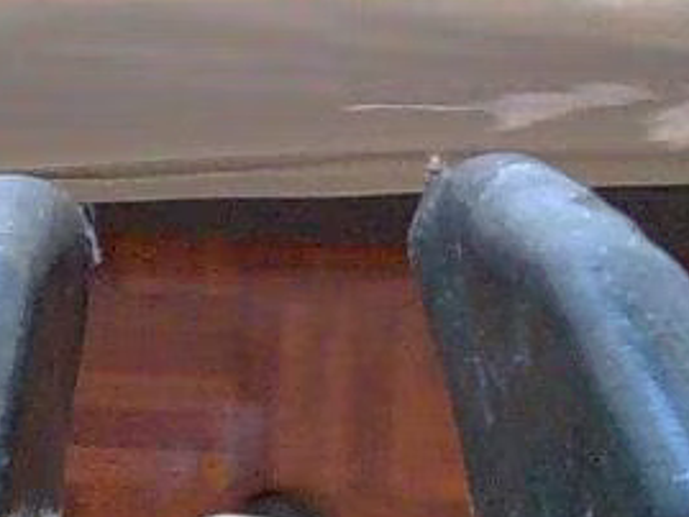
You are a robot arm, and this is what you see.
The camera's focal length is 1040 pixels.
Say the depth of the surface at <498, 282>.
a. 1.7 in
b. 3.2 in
b.
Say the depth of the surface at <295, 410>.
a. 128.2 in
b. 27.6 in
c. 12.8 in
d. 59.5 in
b.
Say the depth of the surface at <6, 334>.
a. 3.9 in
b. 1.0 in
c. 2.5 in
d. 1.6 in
c.
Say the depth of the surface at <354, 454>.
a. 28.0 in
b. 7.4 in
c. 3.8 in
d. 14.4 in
a.
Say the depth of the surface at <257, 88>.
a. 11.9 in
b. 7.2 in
a.
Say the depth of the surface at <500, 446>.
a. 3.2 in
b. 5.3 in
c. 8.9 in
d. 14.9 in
a.
